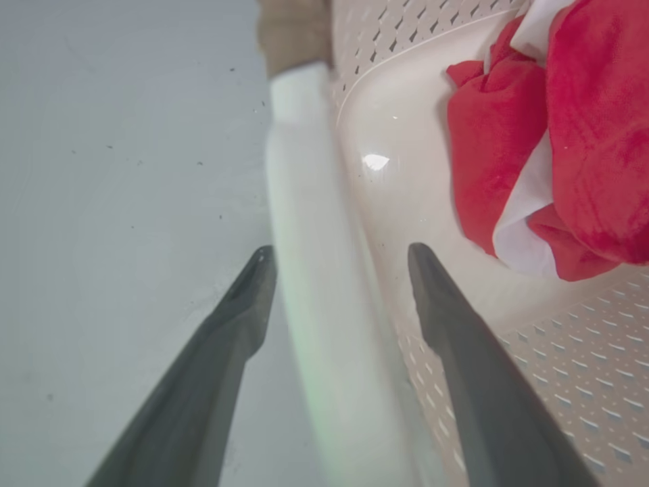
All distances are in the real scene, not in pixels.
From the point at column 487, row 241, how far is the point at column 595, row 97? Reply in plain English. Answer: From the point at column 487, row 241 to the point at column 595, row 97 it is 10.5cm.
Depth estimate for the point at column 557, row 144, please. Reply in plain English. Answer: The depth of the point at column 557, row 144 is 15.2cm.
The point at column 150, row 59: more than 10cm from the lens or not? Write 1 for yes and 0 for no. Answer: 1
Say which is nearer to the lens: the point at column 595, row 97 or the point at column 61, row 135. Reply in plain English. Answer: Checking the point at column 595, row 97 against the point at column 61, row 135, the one with less depth is the point at column 595, row 97.
